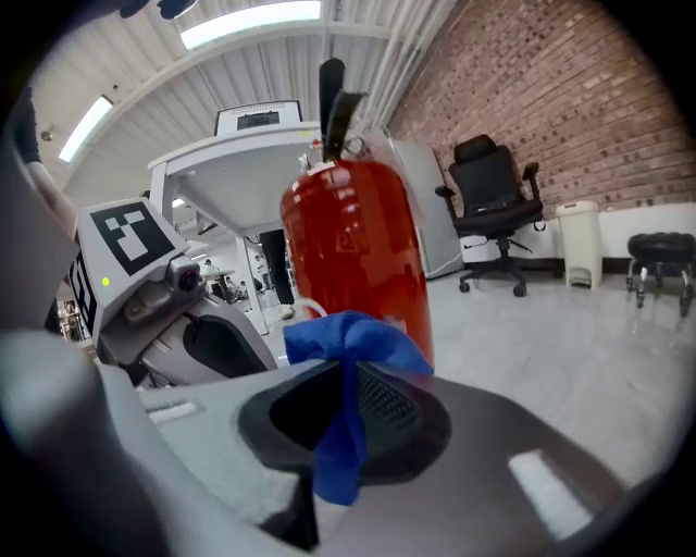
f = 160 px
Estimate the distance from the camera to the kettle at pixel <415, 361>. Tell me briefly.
I don't see the kettle anywhere in the frame.
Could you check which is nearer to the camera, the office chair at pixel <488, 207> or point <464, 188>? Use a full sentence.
Of the office chair at pixel <488, 207> and point <464, 188>, nearest the camera position is the office chair at pixel <488, 207>.
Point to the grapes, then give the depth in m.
I'd need a view that shows the grapes, and this one doesn't.
